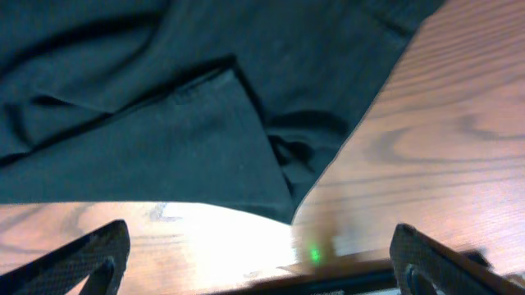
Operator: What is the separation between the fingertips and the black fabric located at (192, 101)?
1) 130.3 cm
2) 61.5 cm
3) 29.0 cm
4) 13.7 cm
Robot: 4)
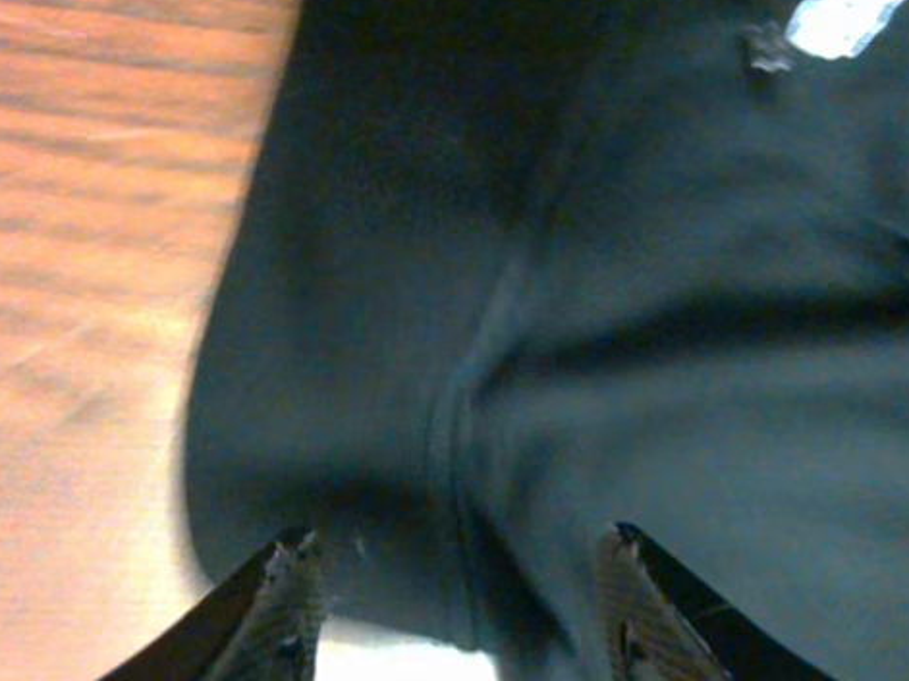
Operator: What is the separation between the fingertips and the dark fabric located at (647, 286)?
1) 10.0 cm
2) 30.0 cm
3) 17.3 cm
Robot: 1)
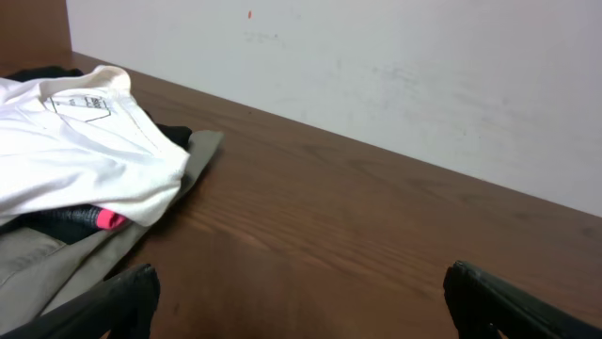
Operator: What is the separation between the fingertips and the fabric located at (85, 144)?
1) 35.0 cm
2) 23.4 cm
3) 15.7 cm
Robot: 2)
